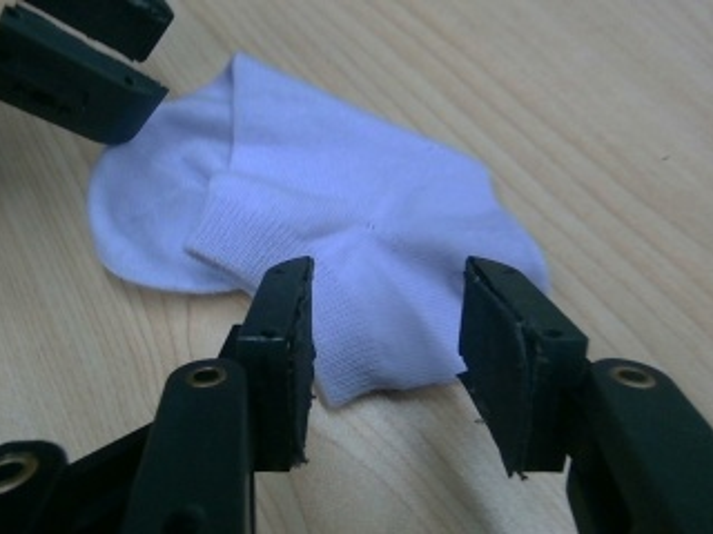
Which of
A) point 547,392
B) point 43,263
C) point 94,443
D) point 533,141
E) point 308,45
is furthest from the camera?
point 308,45

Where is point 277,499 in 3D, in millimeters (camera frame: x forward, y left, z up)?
(115, 19, -55)

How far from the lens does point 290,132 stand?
0.493ft

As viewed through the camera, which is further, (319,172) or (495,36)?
(495,36)

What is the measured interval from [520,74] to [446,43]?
0.105ft

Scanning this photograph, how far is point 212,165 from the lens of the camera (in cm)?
15.2

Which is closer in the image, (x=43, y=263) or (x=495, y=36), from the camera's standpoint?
(x=43, y=263)

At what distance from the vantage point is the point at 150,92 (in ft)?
0.428

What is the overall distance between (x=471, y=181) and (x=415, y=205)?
2.0 cm

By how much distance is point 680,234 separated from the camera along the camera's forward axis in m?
0.151

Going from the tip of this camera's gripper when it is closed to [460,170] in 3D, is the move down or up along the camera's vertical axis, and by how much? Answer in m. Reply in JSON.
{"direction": "up", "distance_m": 0.036}

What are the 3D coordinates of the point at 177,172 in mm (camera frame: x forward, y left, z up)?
(153, 57, 30)

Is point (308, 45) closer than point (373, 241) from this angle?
No

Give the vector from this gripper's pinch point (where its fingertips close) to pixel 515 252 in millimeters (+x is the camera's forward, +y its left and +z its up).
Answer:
(9, -33, 10)

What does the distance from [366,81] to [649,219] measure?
10.8cm

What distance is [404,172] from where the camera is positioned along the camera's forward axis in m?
0.147

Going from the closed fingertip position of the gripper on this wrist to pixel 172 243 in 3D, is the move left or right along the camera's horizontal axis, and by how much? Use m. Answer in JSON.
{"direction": "left", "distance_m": 0.060}

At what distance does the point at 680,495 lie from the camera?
49 millimetres

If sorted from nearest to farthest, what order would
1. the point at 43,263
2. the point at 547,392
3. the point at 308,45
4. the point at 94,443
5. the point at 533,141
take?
the point at 547,392 → the point at 94,443 → the point at 43,263 → the point at 533,141 → the point at 308,45

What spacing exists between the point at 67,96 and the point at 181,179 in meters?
0.038

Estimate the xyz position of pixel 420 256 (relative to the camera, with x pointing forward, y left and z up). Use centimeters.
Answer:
(13.4, -1.7, 0.3)

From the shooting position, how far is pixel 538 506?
115 mm

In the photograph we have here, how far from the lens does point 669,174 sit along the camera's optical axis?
0.162 meters

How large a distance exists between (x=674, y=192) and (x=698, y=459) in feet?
0.435

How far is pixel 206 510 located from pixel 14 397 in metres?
0.110

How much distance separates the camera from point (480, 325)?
0.294 ft

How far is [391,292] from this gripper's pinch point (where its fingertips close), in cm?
1.3
